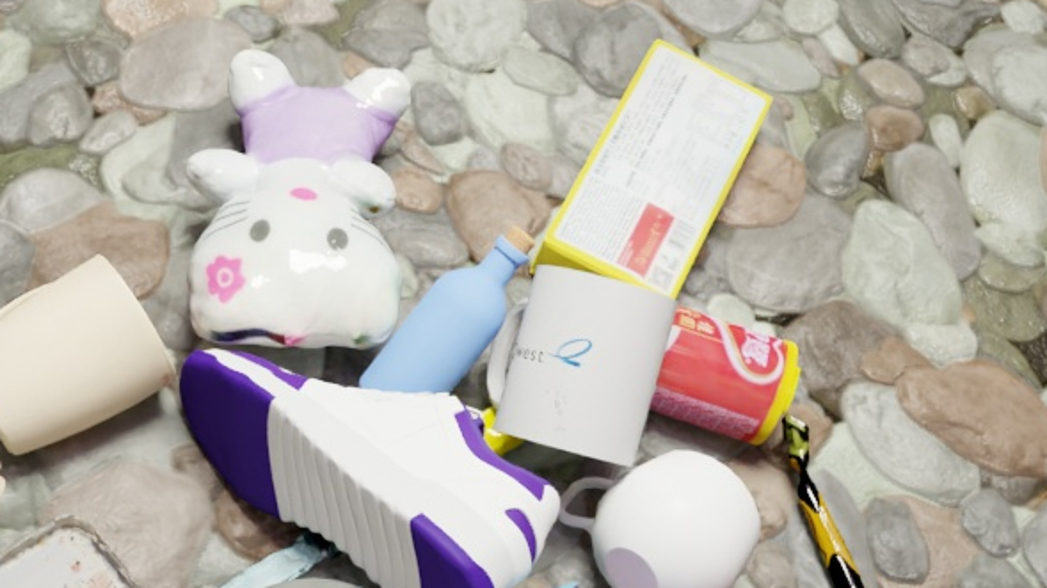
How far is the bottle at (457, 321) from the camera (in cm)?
96.1
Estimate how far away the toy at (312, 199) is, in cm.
100.0
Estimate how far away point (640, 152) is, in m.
1.060
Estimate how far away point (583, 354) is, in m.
0.904
